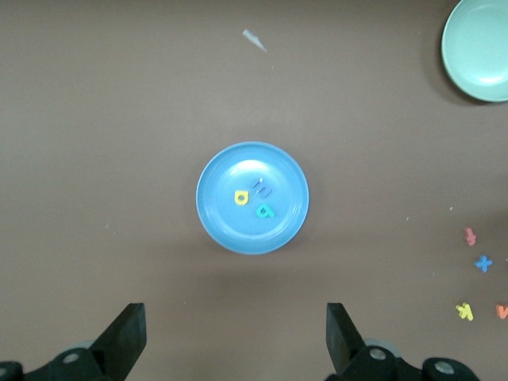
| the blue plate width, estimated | 20 cm |
